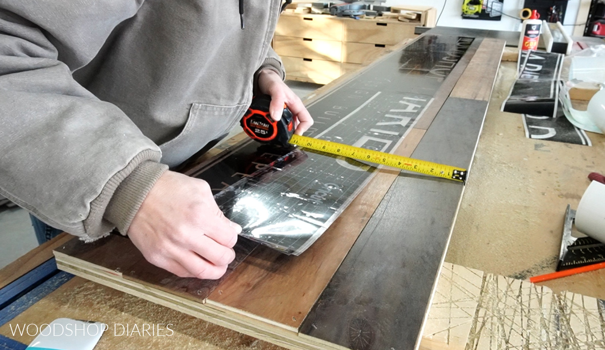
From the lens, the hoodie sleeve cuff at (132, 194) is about 66.9 centimeters away.
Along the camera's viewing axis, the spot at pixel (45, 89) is 66.5 centimeters out.
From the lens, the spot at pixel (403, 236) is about 81.3 centimeters away.
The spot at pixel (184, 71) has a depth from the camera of 86.4 centimeters.
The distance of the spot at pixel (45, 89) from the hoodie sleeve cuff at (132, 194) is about 16.1 centimeters.
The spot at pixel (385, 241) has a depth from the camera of 80.1 centimeters.
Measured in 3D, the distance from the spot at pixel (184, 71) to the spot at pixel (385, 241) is 39.8 centimeters.
